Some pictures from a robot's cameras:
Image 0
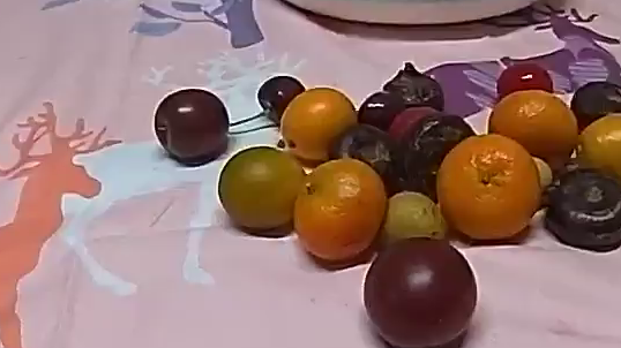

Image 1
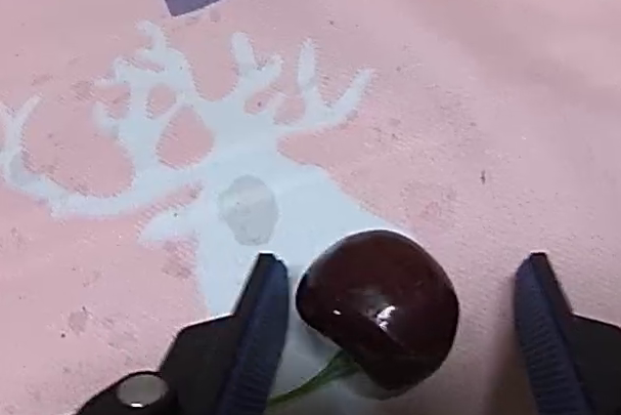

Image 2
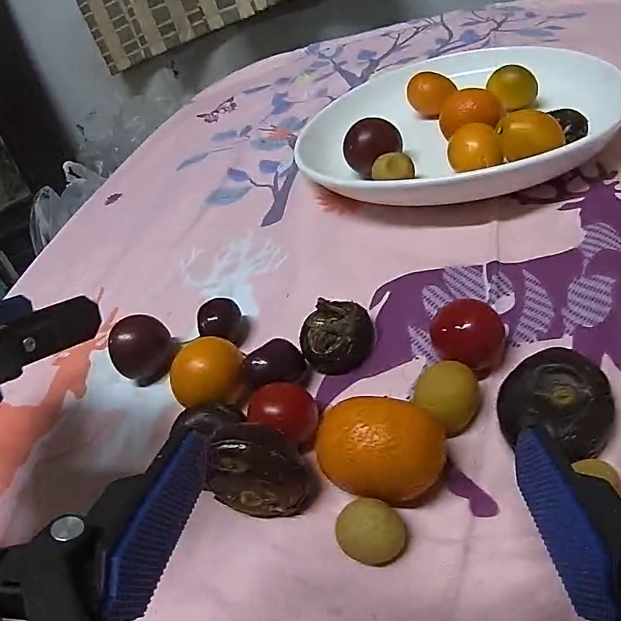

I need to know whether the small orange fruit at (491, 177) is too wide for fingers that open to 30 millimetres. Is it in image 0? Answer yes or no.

Yes.

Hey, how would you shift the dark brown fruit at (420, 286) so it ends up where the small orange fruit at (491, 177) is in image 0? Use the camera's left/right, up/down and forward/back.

Right: 36 millimetres; up: 43 millimetres; forward: 39 millimetres.

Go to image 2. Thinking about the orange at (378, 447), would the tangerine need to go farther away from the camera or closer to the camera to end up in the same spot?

Closer.

